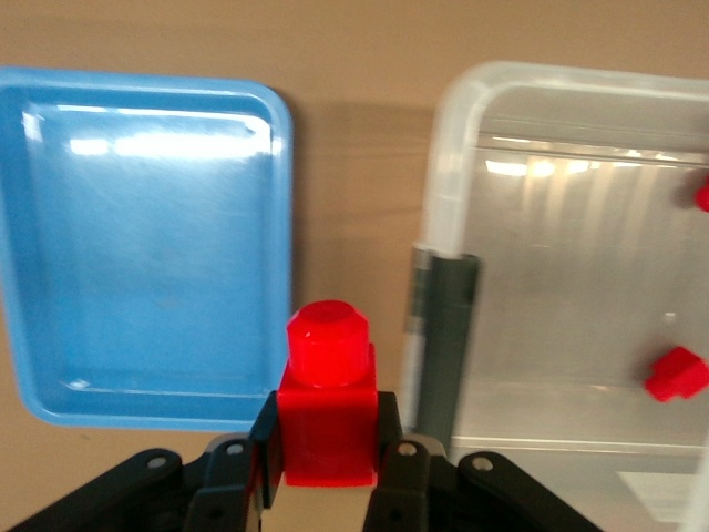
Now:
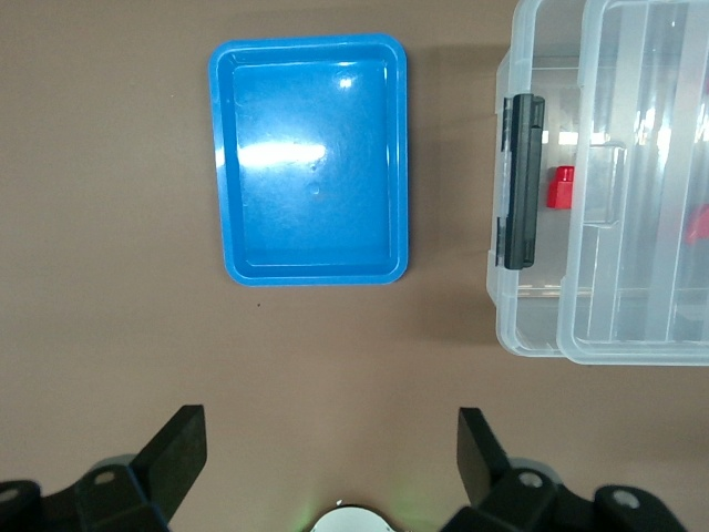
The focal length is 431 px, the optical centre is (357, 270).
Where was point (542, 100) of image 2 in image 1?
[475, 261]
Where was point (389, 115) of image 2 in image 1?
[268, 199]
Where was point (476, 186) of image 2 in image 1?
[393, 303]
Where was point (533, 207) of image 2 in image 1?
[452, 419]
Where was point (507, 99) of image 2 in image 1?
[425, 253]
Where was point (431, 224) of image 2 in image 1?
hidden
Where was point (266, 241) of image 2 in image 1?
[90, 357]
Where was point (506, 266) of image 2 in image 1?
hidden
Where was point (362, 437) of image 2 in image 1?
out of view
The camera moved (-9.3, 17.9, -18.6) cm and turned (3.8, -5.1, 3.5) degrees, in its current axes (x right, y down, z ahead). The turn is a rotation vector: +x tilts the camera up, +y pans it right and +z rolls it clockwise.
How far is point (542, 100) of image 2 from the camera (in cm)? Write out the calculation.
Match in image 1: (475, 261)
Lens distortion: small
With the camera's turn undone = (475, 261) rotated by (-3.8, 5.1, -3.5) degrees = (517, 281)
Disparity in y = 281 - 100 = 181 px
Pixels from centre = 281 - 270 = 11 px
Depth = (focal length * move down - pixels from centre * move ahead) / disparity = (431 * 17.9 - 11 * (-18.6)) / 181 = (7714.9 - (-204.6)) / 181 = 7919.5 / 181 = 43.8 cm
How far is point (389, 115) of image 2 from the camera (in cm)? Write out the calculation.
Match in image 1: (268, 199)
Lens distortion: small
With the camera's turn undone = (268, 199) rotated by (-3.8, 5.1, -3.5) degrees = (305, 233)
Disparity in y = 233 - 115 = 118 px
Pixels from centre = 233 - 270 = -37 px
Depth = (focal length * move down - pixels from centre * move ahead) / disparity = (431 * 17.9 - (-37) * (-18.6)) / 118 = (7714.9 - 688.2) / 118 = 7026.7 / 118 = 59.5 cm
